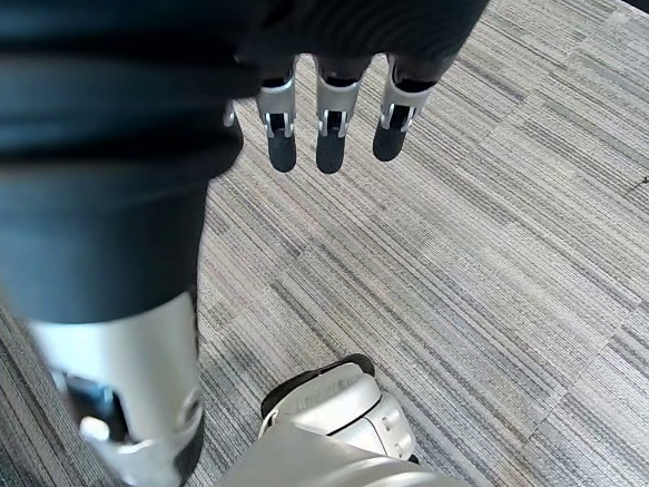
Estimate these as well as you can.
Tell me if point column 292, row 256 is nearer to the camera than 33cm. No
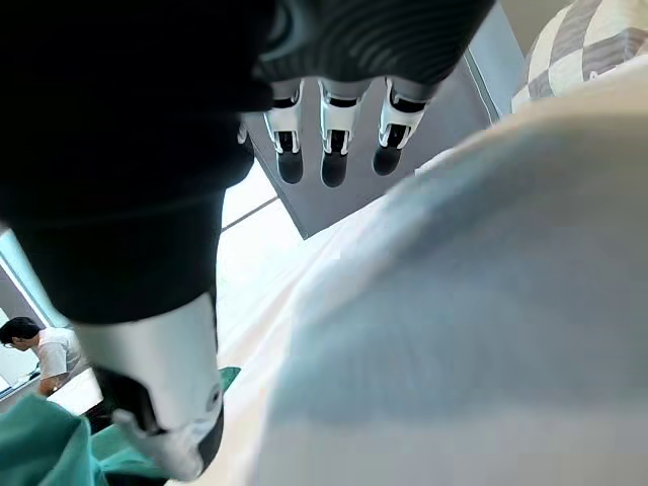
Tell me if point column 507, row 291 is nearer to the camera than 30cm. Yes
